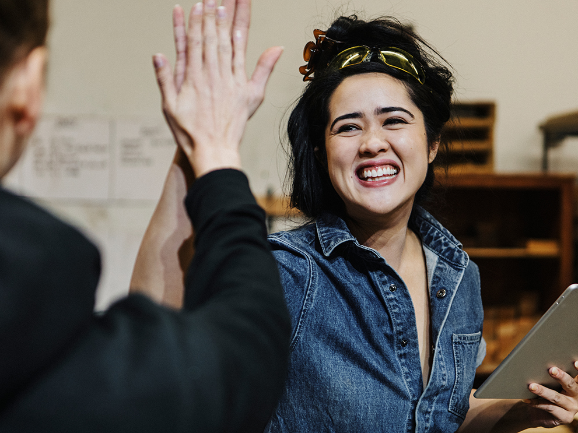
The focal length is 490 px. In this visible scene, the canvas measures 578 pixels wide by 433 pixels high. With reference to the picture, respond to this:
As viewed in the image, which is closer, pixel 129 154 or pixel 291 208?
pixel 291 208

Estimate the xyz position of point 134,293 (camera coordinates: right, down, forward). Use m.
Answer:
(-0.16, 0.08, 0.51)

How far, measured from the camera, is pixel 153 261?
0.73 meters

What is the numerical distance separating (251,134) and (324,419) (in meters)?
2.75

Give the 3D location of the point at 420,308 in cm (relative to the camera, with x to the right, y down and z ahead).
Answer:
(36, 25, 133)

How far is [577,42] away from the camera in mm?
3534

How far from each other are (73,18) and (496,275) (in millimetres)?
3600

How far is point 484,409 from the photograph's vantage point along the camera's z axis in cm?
134

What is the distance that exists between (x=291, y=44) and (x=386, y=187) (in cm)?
263

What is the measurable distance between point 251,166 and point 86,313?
322cm

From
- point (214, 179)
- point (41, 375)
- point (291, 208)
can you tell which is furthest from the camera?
point (291, 208)

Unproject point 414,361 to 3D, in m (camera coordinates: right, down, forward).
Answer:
(0.31, 0.36, 1.21)

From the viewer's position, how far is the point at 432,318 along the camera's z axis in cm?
129

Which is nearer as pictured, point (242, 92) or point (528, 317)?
point (242, 92)

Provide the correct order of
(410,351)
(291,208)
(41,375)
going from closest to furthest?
(41,375), (410,351), (291,208)

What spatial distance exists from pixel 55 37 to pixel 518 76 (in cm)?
337

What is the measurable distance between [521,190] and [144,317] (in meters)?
3.59

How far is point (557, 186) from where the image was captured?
3099 millimetres

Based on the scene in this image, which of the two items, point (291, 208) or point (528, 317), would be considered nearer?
point (291, 208)

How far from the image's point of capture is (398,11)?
343 centimetres

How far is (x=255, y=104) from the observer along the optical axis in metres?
0.68

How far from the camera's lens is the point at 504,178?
306 cm

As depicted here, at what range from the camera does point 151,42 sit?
11.8 ft
